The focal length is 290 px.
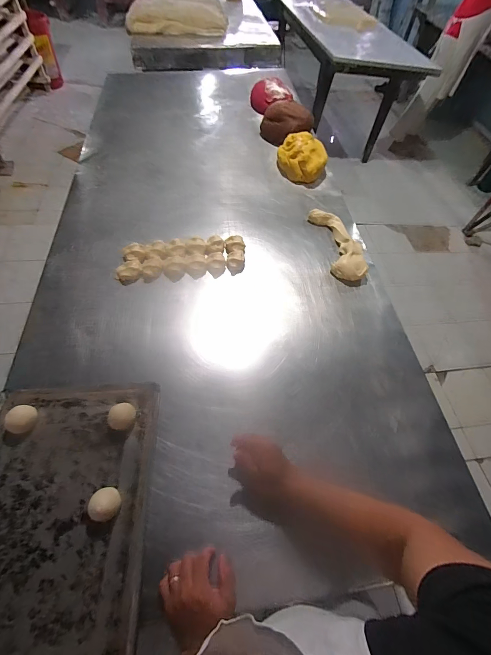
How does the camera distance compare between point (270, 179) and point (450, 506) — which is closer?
point (450, 506)

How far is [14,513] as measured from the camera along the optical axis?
1.659 feet

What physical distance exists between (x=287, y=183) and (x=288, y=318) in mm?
592

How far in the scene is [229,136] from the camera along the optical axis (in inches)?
49.62

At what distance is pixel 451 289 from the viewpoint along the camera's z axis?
71.53 inches

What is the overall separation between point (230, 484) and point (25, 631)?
35.8cm

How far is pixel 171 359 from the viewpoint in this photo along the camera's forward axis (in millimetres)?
698

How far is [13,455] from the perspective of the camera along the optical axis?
55.5cm

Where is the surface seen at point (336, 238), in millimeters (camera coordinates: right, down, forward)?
(290, -283, 924)

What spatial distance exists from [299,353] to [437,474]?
0.366 meters

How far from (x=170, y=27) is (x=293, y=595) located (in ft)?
9.893

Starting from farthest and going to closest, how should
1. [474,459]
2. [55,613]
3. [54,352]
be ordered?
[474,459]
[54,352]
[55,613]

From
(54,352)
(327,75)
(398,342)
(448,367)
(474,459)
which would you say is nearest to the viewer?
(54,352)

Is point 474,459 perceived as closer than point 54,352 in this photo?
No

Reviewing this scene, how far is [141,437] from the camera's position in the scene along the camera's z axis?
0.588m

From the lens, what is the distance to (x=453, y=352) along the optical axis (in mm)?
1732

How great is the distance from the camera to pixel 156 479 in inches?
21.89

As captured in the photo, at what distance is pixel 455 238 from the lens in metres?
2.305

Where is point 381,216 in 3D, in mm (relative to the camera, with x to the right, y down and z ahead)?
(1092, -893, 2332)

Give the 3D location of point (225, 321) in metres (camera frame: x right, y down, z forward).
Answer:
(-0.053, -0.015, 0.775)

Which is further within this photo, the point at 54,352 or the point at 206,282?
the point at 206,282

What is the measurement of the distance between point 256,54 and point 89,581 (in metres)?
2.653

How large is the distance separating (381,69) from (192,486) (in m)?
2.833
